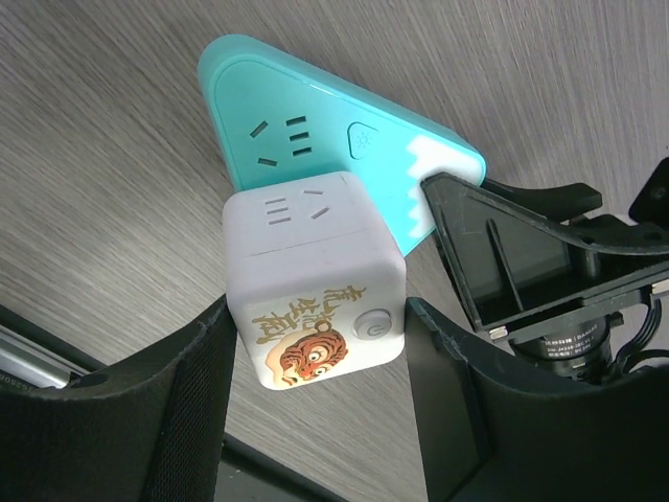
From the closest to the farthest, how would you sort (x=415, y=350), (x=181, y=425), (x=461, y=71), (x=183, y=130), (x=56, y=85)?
(x=181, y=425), (x=415, y=350), (x=56, y=85), (x=183, y=130), (x=461, y=71)

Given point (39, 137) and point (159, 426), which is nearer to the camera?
point (159, 426)

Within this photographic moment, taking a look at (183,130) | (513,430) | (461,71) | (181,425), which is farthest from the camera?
(461,71)

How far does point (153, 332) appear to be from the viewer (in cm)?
25.1

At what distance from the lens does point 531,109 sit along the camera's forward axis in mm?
312

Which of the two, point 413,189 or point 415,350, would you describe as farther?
point 413,189

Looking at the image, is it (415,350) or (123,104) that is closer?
(415,350)

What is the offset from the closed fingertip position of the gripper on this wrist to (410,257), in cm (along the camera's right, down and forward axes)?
(6.1, -1.5, 16.9)

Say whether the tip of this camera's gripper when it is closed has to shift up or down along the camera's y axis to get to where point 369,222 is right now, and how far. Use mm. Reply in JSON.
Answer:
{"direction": "up", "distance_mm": 29}

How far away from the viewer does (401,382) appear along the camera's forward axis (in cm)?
37.3

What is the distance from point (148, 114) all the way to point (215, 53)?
8.3 cm

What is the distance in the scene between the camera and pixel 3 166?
18.7 centimetres

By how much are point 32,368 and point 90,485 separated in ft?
0.718

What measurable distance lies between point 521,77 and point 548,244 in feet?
0.520

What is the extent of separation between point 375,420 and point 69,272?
0.282m

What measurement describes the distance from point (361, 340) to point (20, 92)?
0.184 m

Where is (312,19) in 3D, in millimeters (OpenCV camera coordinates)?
(-13, -127, 221)

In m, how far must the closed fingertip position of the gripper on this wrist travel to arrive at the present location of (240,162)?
0.065

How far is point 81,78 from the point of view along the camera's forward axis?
18.7 cm

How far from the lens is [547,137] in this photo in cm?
33.1

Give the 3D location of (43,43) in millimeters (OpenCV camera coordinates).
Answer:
(-127, -91, 177)

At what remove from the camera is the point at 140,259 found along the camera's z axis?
0.231 m

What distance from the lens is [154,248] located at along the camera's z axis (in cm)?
23.1

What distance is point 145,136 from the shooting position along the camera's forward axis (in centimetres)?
20.8

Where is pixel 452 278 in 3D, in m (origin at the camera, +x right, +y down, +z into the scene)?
(0.064, 0.014, 0.226)

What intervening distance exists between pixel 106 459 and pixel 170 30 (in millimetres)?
199

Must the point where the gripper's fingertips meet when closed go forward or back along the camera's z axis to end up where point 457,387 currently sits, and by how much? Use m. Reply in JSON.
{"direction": "back", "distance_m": 0.059}
